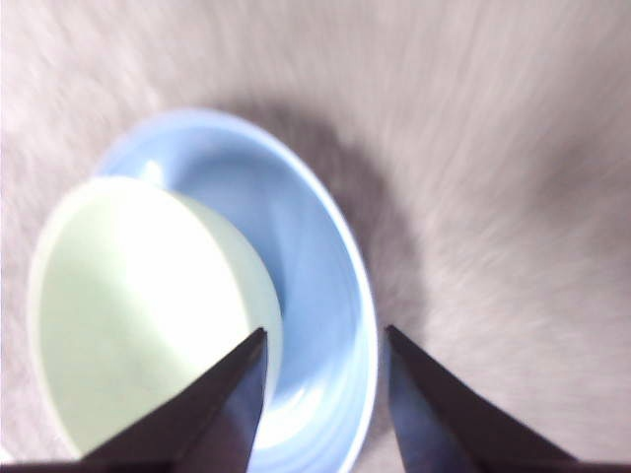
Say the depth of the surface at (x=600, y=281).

15.2 centimetres

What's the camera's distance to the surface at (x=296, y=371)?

20.9 centimetres

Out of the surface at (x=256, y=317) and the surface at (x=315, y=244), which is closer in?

the surface at (x=256, y=317)

